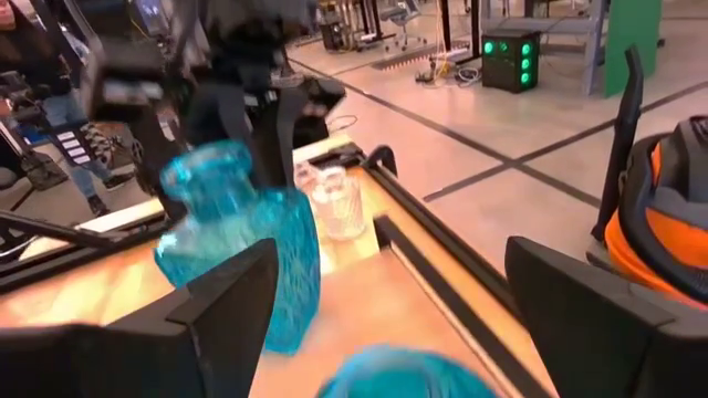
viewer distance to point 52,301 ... 57.7 cm
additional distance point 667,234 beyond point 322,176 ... 48.2 cm
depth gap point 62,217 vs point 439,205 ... 52.0 cm
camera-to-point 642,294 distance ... 6.7 cm
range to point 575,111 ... 266.9 cm
